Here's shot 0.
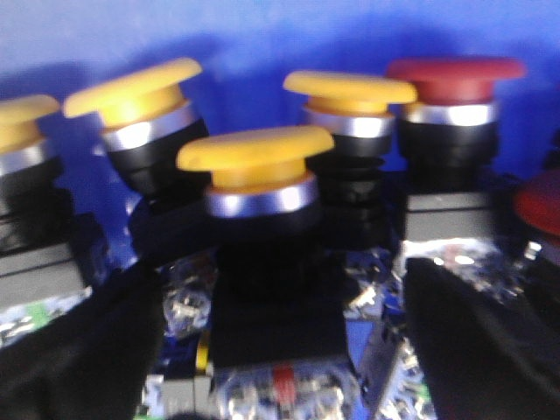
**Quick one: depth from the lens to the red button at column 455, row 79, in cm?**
about 10.2 cm

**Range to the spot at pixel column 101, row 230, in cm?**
about 12.4 cm

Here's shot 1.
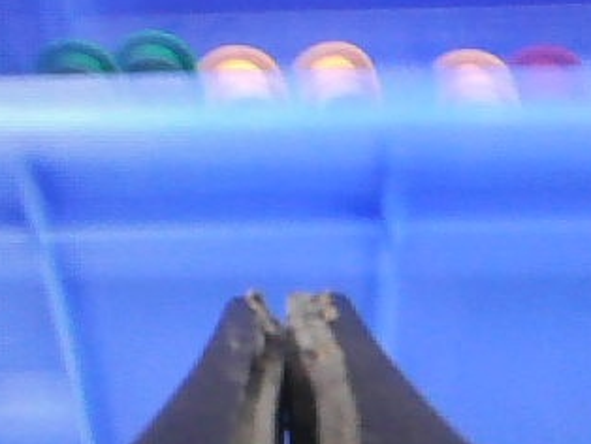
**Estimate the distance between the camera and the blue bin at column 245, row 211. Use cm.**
about 16.5 cm

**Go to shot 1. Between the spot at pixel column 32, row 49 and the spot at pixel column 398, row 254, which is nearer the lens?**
the spot at pixel column 398, row 254

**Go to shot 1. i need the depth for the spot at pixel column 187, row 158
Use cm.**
about 15.6 cm

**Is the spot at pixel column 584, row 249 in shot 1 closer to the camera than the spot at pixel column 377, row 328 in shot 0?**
no

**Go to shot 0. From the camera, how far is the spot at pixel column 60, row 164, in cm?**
about 11.0 cm

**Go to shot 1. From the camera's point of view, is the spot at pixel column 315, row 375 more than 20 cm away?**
no

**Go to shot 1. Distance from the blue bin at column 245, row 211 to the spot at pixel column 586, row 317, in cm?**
about 7.3 cm

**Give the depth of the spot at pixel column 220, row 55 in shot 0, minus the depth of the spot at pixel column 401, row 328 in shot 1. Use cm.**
-5.7 cm

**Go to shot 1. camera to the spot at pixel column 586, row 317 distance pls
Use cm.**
about 18.8 cm

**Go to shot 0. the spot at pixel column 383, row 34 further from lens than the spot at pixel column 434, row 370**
yes

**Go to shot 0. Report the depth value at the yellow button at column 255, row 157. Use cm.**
about 8.7 cm

